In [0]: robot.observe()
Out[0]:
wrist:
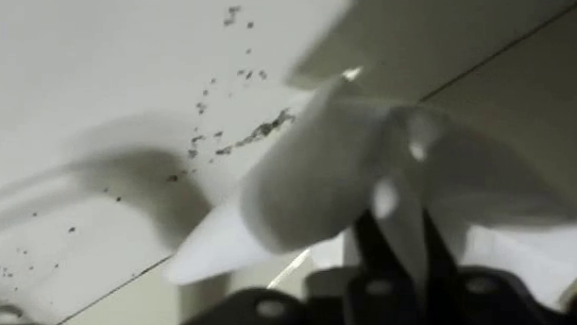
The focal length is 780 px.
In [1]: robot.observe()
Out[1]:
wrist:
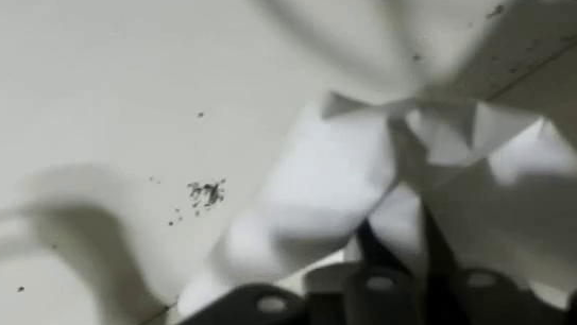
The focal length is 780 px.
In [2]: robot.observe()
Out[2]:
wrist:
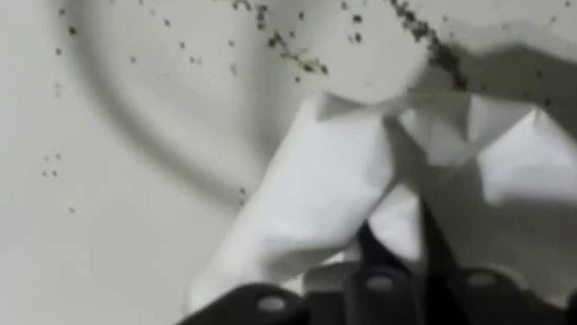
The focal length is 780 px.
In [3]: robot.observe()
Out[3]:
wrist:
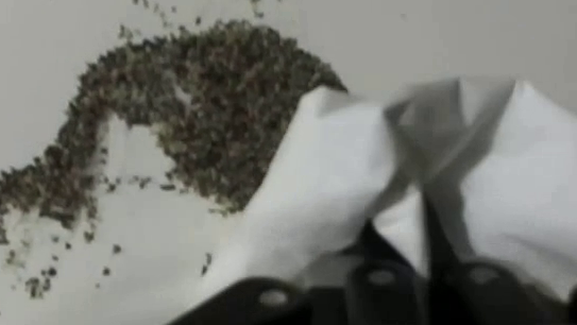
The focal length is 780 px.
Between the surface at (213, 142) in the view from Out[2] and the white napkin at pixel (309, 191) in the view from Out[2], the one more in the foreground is the white napkin at pixel (309, 191) in the view from Out[2].
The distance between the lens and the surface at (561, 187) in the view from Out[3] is 14.7 centimeters.
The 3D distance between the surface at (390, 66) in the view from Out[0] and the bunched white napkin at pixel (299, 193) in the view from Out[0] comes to 7.5 centimeters.
